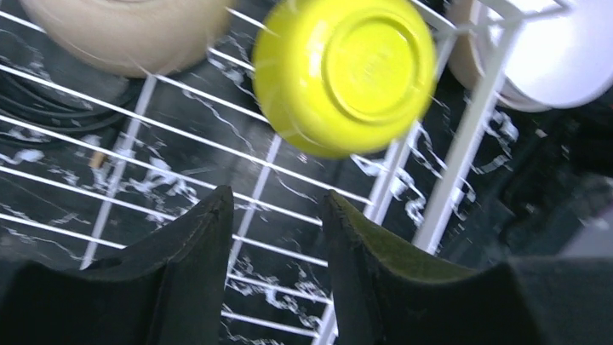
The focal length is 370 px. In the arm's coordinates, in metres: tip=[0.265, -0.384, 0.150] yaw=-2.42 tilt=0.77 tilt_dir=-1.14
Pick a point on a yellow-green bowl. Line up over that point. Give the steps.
Yellow-green bowl: pixel (345, 57)
Where the gripper would land: (230, 147)
Gap right in the image ≈ 0.047 m
Gap up in the image ≈ 0.058 m
Image right, in the arm's axes = (cos(yaw), sin(yaw)) = (cos(-2.42), sin(-2.42)) = (-0.751, -0.661)
Image up, in the arm's axes = (-sin(yaw), cos(yaw)) = (0.661, -0.751)
Move = gap right * image right + gap up * image up = 0.047 * (-0.751, -0.661) + 0.058 * (0.661, -0.751) = (0.003, -0.075) m
Target = tip + move = (0.265, -0.384) + (0.003, -0.075) = (0.268, -0.459) m
Length of the move = sqrt(0.003^2 + (-0.075)^2) = 0.075 m
Lined up already (within 0.02 m)? 0.075 >= 0.02, so no
